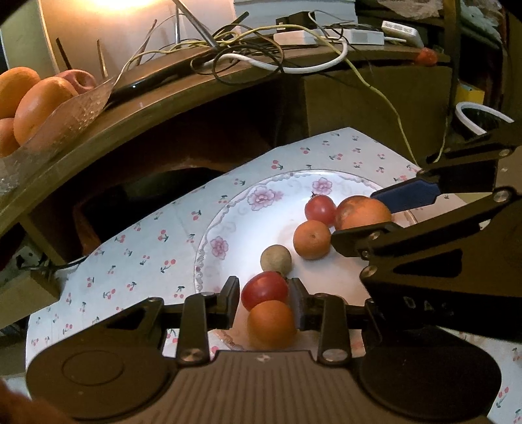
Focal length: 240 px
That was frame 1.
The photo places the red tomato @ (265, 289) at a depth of 15.7 cm.
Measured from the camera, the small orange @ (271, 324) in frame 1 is 13.2 cm away.
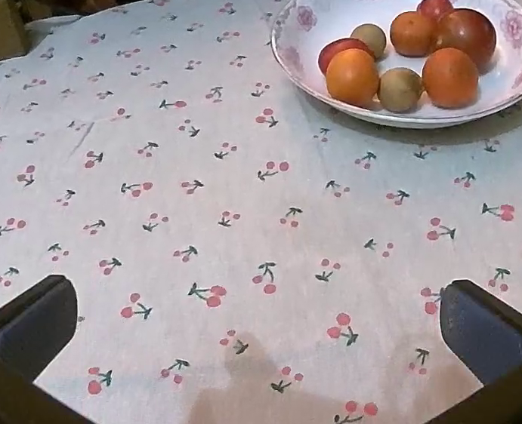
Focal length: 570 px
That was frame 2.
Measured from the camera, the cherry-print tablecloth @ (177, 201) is 30.4 cm away.
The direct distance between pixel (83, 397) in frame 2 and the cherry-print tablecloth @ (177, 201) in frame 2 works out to 11.9 cm.
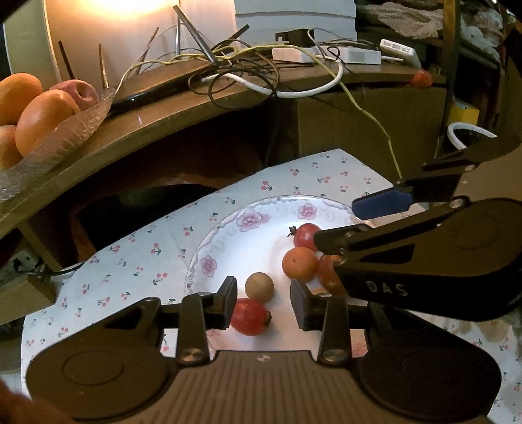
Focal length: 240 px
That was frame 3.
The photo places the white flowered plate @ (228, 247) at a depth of 23.0 cm.
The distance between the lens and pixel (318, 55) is 34.7 cm.
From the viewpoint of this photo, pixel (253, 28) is 44.3 cm away.
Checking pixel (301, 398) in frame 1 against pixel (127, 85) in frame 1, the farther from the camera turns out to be pixel (127, 85) in frame 1.
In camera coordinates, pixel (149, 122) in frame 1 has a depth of 20.4 cm.
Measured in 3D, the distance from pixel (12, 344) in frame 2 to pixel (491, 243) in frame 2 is 22.7 cm.
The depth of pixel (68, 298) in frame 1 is 21.5 cm.
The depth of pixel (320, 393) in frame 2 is 22.5 cm.
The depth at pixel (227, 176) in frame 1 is 29.0 cm.
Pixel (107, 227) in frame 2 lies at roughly 29.6 cm from the camera.
